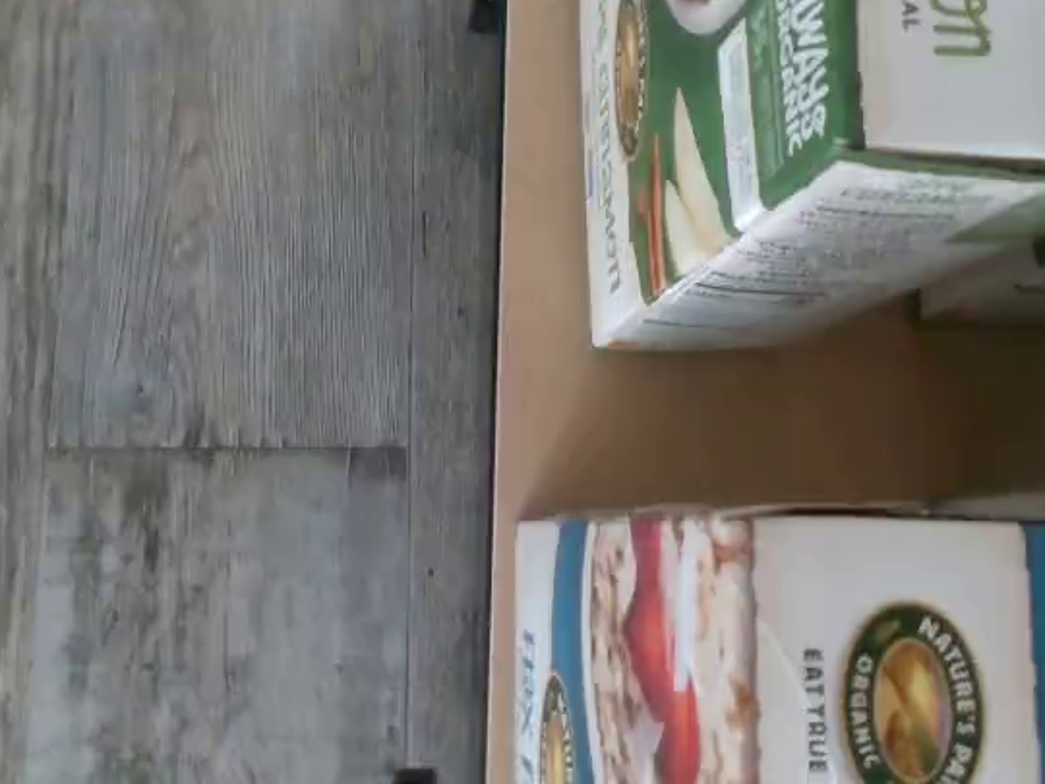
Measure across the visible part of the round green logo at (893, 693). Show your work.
Actual size ≈ 2.0 cm
Endpoints: (844, 693), (980, 693)
Size in the image = 980 - 844 = 136 px
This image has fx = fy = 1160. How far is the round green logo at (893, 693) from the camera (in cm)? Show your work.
Distance from the camera = focal length × actual size / size in the image = 1160 × 2.0 / 136 = 17.1 cm
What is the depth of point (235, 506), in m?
0.435
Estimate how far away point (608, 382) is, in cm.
37.6
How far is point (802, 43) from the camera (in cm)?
19.3
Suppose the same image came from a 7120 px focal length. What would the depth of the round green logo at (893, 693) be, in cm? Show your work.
Distance from the camera = focal length × actual size / size in the image = 7120 × 2.0 / 136 = 104.7 cm
